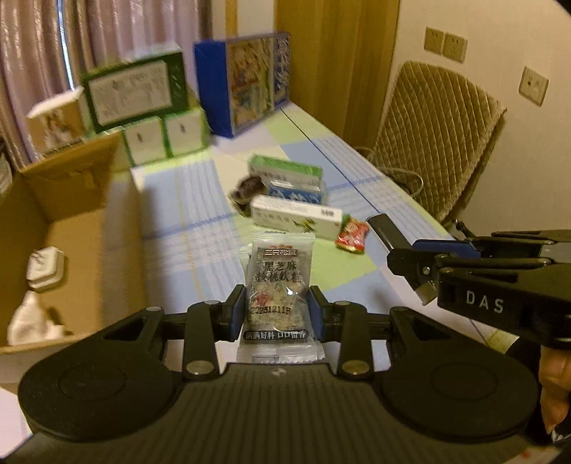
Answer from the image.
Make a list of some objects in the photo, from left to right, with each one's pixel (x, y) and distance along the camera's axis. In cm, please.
- open cardboard box: [71, 201], 36.8 cm
- white medicine box: [144, 139], 47.0 cm
- green and white box: [149, 81], 40.1 cm
- white medicine box: [187, 132], 50.1 cm
- blue cardboard box: [241, 81], 52.2 cm
- green and white box: [269, 168], 40.4 cm
- blue cardboard box: [284, 190], 38.0 cm
- green and white box: [286, 215], 36.5 cm
- red candy wrapper: [351, 238], 35.8 cm
- brown quilted chair: [438, 125], 71.1 cm

